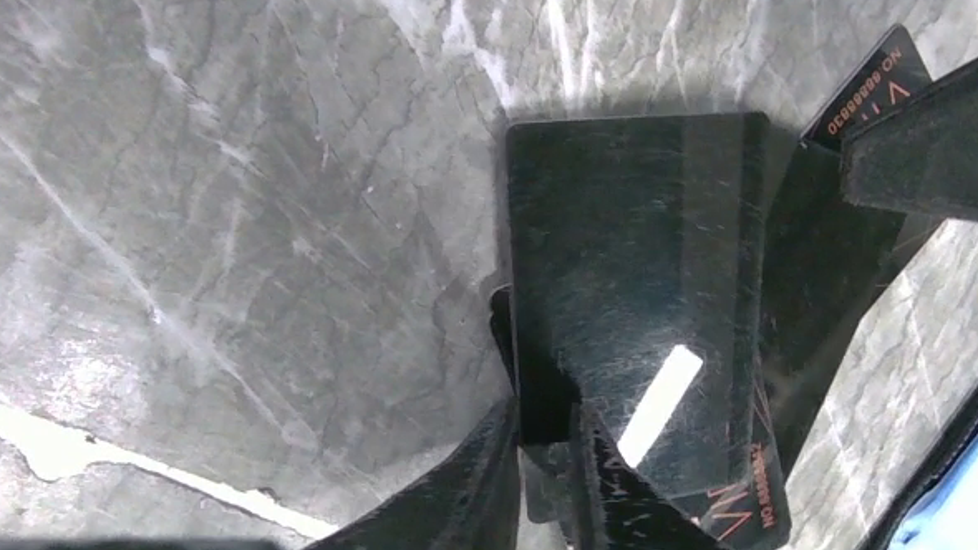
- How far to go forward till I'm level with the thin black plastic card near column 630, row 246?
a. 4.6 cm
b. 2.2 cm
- b.
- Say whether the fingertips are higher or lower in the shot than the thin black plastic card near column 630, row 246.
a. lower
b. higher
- a.
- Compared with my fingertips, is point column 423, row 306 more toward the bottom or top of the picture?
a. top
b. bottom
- a.
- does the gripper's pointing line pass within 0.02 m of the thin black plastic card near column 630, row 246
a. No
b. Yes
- a.
